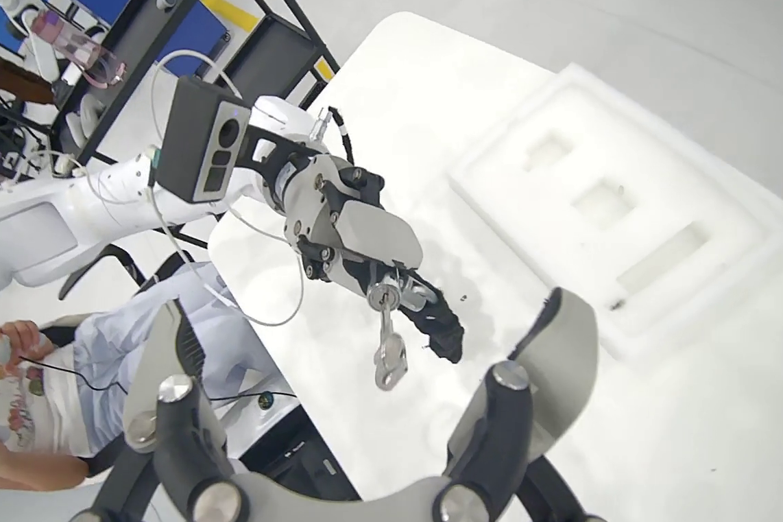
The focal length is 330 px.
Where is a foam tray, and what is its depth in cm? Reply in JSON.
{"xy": [610, 210], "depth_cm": 35.5}
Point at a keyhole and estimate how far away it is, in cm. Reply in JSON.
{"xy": [383, 291], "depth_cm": 18.0}
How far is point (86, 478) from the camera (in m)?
0.669
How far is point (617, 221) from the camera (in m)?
0.350
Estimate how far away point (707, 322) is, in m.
0.316
